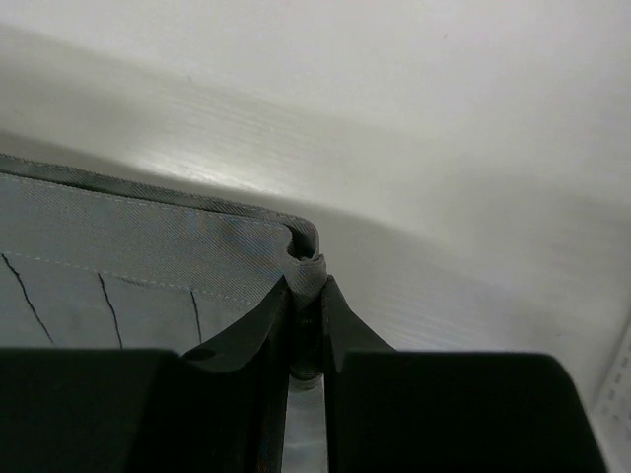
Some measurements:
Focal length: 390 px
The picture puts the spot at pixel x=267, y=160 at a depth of 24.5 centimeters.
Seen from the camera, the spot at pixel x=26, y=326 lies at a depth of 19.7 centimeters.
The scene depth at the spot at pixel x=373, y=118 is 24.0 centimeters.
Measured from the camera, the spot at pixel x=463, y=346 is 24.6 centimeters away.
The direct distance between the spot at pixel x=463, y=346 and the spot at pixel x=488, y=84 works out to 16.5 centimeters.
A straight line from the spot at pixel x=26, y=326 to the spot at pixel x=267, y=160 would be 15.8 centimeters long.
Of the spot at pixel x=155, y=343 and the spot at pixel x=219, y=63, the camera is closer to the spot at pixel x=155, y=343.
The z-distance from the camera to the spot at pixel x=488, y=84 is 23.5 centimeters.
